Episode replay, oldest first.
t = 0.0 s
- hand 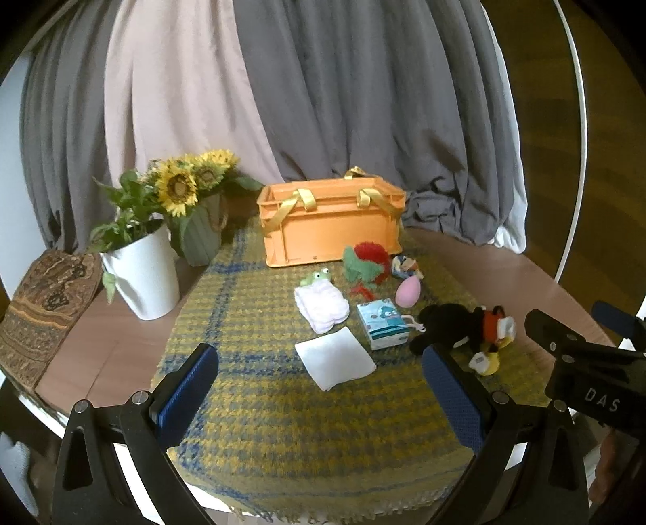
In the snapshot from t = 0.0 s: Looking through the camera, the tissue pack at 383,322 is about 308 mm away.
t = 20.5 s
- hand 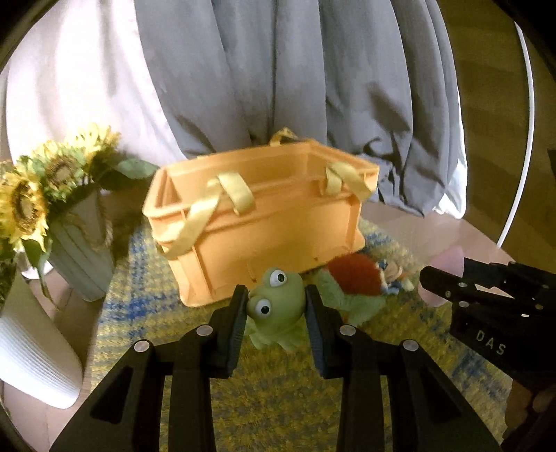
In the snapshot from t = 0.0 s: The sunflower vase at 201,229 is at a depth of 505 mm.
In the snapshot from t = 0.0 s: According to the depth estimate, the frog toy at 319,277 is 393 mm from the camera.
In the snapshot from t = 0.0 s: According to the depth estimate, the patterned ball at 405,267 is 435 mm from the camera.
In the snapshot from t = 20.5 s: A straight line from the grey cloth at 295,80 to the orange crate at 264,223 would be 291 mm long.
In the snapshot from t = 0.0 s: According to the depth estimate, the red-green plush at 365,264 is 402 mm from the camera.
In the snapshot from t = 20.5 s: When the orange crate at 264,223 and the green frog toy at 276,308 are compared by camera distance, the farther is the orange crate.
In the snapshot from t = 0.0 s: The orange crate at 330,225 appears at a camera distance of 475 mm.
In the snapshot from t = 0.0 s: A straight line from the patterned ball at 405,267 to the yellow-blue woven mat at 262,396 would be 324 mm long.
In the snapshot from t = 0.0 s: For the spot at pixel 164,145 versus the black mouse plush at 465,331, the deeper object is the spot at pixel 164,145.
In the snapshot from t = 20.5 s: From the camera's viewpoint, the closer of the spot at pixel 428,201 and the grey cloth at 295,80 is the grey cloth at 295,80.
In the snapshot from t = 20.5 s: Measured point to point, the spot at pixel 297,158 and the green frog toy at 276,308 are 341 mm apart.
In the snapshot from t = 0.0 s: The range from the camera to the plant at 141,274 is 333 mm.
